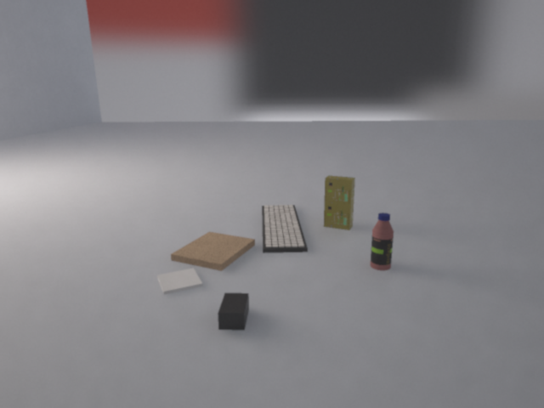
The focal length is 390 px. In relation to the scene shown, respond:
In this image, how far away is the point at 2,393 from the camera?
0.624 meters

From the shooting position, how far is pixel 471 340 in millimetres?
740

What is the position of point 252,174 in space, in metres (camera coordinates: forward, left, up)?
(2.159, 0.105, 0.161)

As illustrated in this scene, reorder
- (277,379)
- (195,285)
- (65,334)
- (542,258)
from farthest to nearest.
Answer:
1. (542,258)
2. (195,285)
3. (65,334)
4. (277,379)

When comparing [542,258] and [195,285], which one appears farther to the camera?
[542,258]

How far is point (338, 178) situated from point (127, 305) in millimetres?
740

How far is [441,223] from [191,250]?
85.3 cm

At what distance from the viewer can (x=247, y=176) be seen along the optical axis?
2119mm

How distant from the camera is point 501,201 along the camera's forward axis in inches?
63.36

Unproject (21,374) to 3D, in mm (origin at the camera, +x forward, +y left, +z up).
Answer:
(665, 423, -288)

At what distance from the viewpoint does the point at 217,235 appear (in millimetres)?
1219

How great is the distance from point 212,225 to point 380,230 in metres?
0.609

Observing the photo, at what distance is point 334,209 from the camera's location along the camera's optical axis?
4.306 ft

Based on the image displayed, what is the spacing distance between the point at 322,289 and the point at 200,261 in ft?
1.106

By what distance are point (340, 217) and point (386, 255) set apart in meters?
0.319

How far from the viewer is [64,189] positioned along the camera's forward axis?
1.892 metres

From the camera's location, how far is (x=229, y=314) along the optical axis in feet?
2.522

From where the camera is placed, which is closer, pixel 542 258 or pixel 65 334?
pixel 65 334

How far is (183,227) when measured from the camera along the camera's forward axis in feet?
4.450

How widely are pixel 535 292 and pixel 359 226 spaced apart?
551 millimetres

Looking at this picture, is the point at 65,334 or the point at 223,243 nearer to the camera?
the point at 65,334

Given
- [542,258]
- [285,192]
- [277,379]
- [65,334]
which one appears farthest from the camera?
[285,192]

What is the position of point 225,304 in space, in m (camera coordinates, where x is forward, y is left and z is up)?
(0.798, 0.094, -0.204)
